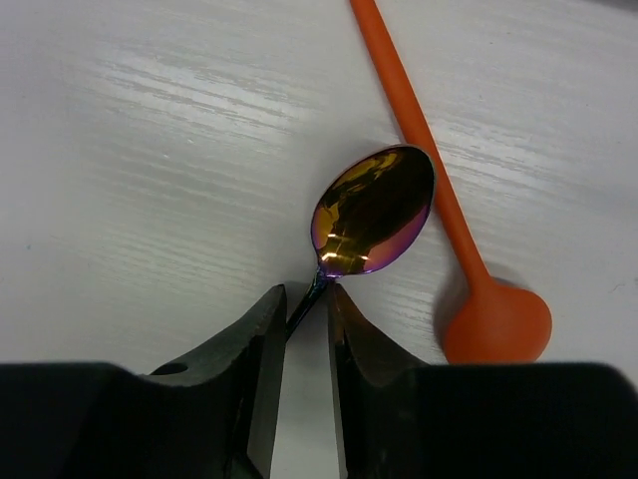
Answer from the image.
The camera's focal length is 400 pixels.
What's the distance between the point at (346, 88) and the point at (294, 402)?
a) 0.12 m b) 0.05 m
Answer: a
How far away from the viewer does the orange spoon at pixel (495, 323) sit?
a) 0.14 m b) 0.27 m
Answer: a
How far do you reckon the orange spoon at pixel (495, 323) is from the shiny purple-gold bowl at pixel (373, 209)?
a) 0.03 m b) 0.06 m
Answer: b
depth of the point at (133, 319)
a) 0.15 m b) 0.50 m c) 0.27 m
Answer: a
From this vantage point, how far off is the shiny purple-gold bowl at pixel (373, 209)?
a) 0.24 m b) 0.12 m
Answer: b
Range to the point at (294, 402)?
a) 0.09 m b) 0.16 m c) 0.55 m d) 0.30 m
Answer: b
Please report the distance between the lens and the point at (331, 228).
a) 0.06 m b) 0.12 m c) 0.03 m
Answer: b
